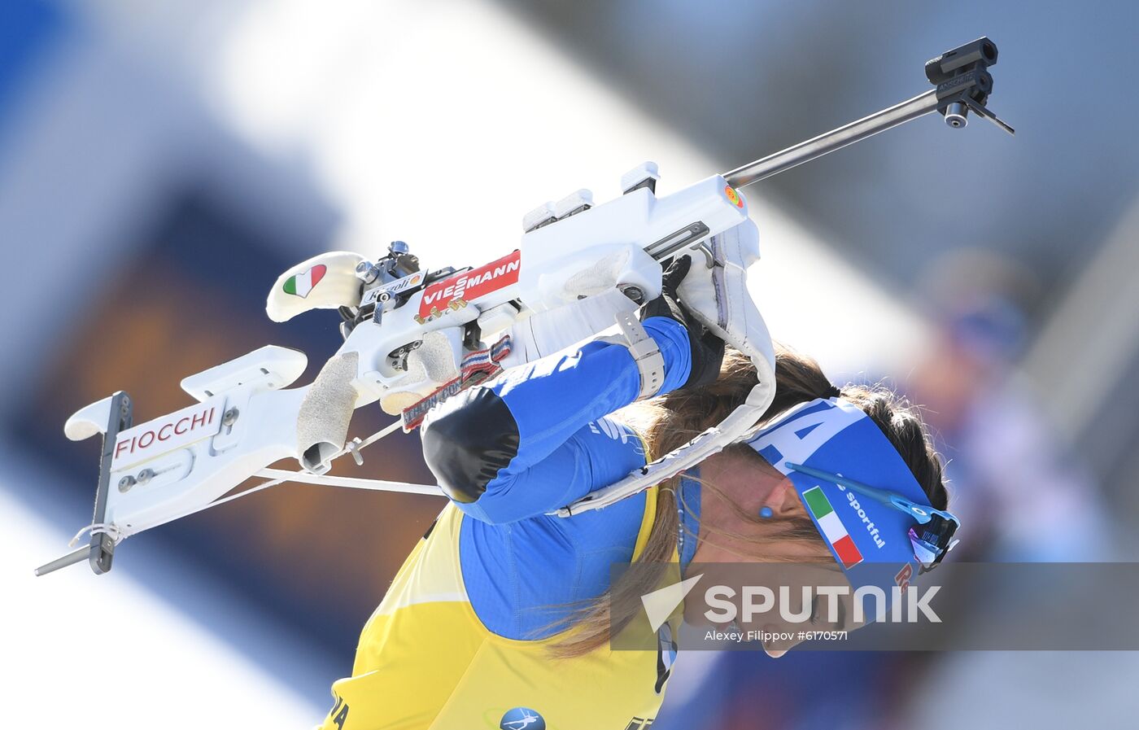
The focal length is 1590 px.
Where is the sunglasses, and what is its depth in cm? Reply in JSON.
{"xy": [925, 516], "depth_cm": 157.3}
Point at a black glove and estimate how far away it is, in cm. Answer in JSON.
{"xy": [692, 325], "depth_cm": 141.7}
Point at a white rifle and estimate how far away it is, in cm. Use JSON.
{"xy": [467, 331], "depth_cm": 150.1}
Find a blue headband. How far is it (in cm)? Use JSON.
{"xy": [845, 507], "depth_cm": 156.4}
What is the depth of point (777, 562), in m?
1.63
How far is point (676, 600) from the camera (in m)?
1.64
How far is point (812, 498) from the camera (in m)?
1.57
